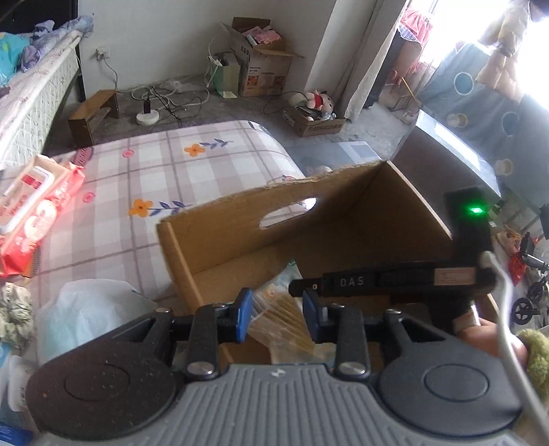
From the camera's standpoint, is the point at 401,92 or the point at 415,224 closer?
the point at 415,224

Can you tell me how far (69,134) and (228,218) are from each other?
1335mm

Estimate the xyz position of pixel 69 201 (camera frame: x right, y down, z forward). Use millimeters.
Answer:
(-305, -48, 283)

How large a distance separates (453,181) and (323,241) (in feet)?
3.12

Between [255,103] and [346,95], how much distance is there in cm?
55.8

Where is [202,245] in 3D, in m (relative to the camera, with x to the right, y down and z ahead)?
(-0.069, 0.011, 0.233)

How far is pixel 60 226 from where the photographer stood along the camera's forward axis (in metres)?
0.26

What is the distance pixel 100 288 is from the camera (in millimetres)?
171

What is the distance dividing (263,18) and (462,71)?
5.367ft

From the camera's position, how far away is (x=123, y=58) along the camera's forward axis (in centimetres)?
109.3

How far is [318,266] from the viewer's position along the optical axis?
32.2cm

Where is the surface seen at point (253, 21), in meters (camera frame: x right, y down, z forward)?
(-0.149, -1.405, 1.246)

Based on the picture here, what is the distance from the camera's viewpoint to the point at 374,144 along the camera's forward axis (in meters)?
1.48

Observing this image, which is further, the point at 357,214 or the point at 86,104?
the point at 86,104

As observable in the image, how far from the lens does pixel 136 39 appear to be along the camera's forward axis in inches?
40.63

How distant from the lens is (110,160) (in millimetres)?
343

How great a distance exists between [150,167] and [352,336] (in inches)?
14.92

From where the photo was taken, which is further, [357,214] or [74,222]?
[357,214]

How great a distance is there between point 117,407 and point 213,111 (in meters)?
1.46

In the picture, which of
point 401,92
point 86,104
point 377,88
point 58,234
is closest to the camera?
point 58,234

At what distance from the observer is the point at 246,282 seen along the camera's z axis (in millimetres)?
285

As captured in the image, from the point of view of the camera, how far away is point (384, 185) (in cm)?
31.3

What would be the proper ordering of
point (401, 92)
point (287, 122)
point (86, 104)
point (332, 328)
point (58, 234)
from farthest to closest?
point (401, 92), point (287, 122), point (86, 104), point (58, 234), point (332, 328)
